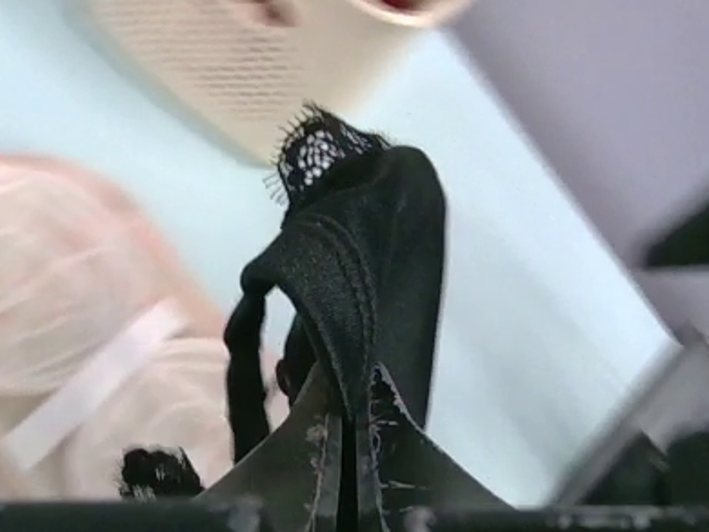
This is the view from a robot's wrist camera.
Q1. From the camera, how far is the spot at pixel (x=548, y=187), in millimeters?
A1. 820 millimeters

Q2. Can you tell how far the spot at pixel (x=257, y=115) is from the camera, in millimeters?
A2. 558 millimeters

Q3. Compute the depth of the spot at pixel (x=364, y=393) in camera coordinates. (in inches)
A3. 4.8 inches

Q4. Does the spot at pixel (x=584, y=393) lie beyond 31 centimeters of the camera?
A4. yes

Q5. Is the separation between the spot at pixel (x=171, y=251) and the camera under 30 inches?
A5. yes

